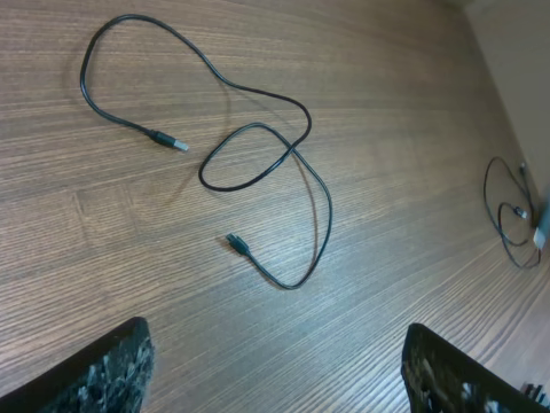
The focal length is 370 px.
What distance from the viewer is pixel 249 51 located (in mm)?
414

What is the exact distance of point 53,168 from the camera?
268 mm

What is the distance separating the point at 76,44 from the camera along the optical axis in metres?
0.30

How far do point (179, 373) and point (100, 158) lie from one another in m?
0.17

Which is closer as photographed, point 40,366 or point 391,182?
point 40,366

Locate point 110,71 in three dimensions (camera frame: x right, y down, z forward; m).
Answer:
(-0.138, -0.113, 0.313)

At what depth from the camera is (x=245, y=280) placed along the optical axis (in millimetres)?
336

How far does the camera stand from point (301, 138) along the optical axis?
1.403 feet

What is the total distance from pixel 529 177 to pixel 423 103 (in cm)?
42.6

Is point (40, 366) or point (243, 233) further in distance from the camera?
point (243, 233)

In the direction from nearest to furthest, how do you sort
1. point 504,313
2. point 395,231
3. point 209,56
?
1. point 209,56
2. point 395,231
3. point 504,313

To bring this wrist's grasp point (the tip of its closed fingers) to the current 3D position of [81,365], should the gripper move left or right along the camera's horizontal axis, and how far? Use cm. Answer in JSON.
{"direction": "left", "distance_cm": 3.6}

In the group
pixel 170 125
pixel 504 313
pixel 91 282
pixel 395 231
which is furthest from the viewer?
pixel 504 313

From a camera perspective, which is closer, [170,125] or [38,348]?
[38,348]

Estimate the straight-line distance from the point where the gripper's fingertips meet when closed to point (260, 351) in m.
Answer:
0.25

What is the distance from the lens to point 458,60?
0.78m

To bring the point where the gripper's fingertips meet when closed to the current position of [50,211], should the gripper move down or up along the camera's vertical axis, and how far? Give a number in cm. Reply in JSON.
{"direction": "up", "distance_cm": 3.0}

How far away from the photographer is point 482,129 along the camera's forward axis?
758mm

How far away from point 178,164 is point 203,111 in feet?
0.21

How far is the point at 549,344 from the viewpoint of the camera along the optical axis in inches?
26.68

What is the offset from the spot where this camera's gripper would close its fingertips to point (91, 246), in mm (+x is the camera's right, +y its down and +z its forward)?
(-133, -6, 174)

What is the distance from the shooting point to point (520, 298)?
2.152ft

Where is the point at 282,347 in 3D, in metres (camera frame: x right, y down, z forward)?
(0.007, 0.129, 0.339)

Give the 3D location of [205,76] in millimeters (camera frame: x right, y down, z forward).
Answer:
(-69, -129, 370)

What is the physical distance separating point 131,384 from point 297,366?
0.28m

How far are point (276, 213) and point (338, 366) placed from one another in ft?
0.54

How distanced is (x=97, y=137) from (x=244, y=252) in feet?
0.51
